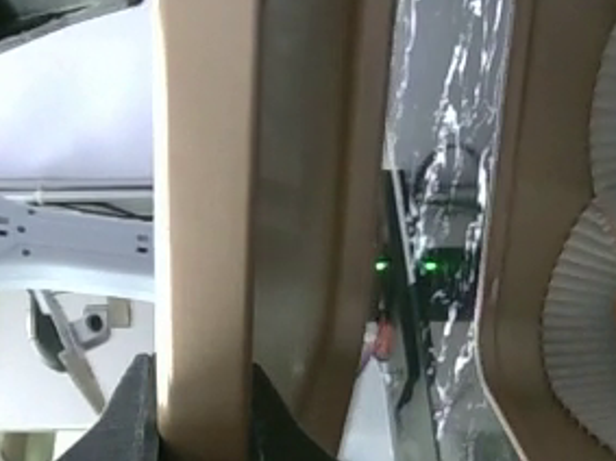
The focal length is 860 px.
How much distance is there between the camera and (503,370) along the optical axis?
0.288 m

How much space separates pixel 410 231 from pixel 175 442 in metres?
0.576

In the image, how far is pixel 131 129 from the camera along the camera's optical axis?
3.296ft

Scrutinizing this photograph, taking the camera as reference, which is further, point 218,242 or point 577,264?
point 577,264

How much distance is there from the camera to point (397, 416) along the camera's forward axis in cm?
69.0

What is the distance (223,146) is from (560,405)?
0.219 metres

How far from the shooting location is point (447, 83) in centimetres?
56.2

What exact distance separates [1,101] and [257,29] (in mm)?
961

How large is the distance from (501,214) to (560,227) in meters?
0.020

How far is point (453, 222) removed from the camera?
54.7 centimetres

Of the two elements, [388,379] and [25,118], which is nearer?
[388,379]

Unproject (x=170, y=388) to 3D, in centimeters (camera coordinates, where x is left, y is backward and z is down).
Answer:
(1.6, -9.6, 1.8)

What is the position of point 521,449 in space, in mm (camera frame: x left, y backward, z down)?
(-60, -249, 63)

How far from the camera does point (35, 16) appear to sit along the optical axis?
0.833ft

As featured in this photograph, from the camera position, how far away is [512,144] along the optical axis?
0.273 m

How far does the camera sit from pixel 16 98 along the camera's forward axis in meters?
0.965

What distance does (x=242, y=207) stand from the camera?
0.090 m

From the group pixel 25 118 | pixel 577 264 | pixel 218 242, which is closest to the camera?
pixel 218 242

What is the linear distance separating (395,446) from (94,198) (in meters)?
0.544

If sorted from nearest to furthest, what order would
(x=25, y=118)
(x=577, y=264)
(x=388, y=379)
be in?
(x=577, y=264) → (x=388, y=379) → (x=25, y=118)

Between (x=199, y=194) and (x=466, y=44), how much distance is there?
1.508 feet

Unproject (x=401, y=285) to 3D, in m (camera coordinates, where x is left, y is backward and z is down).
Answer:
(-0.072, -0.684, 0.044)
